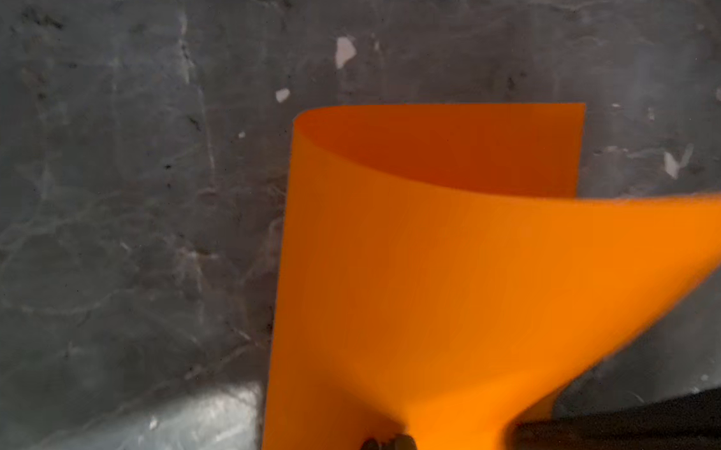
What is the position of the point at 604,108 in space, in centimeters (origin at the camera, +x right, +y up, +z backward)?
(7.0, 3.1, -11.8)

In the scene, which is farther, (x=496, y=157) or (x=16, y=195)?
(x=496, y=157)

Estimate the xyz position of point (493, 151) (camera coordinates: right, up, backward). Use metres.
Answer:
(0.035, 0.018, -0.111)

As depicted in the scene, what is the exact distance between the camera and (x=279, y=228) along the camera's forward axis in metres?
0.101

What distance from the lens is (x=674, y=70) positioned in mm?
122

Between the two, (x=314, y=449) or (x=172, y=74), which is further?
(x=314, y=449)

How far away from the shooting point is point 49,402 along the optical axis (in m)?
0.096

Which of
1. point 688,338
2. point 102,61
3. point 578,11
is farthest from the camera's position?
point 688,338

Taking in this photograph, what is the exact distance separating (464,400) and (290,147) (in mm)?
79

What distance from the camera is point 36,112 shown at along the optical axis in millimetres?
83

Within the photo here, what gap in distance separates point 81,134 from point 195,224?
26 mm

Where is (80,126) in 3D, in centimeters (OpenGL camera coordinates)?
(-5.3, 1.8, -8.5)

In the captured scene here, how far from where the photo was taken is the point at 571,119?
4.54 inches

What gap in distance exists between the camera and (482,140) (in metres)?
0.109

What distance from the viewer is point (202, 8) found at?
0.282ft

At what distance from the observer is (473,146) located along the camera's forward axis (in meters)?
0.109

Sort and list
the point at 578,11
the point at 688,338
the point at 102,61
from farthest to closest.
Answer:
the point at 688,338 → the point at 578,11 → the point at 102,61

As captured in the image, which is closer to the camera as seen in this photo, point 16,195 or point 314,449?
point 16,195

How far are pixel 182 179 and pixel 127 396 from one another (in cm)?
4.8

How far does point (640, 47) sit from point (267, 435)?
0.143 meters

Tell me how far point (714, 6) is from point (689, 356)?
11.7 cm

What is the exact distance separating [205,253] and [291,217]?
2.0 centimetres

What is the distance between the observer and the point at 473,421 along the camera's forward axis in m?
0.126
